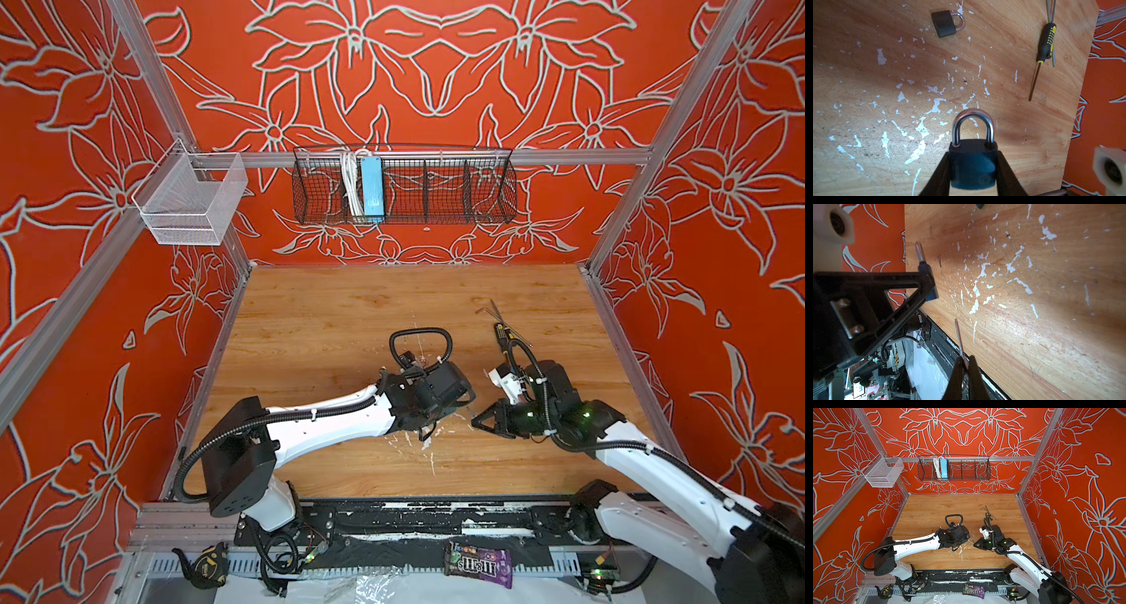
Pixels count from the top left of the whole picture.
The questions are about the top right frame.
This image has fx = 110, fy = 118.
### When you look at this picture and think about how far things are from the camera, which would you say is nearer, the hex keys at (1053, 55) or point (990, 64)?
Point (990, 64)

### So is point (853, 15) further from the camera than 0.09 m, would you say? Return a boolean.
True

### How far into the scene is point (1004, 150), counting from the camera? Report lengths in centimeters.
26.5 cm

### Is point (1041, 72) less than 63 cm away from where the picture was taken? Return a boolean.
True

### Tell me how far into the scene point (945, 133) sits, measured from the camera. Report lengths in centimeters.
19.4 cm

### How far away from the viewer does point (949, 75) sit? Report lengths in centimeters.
19.0 cm

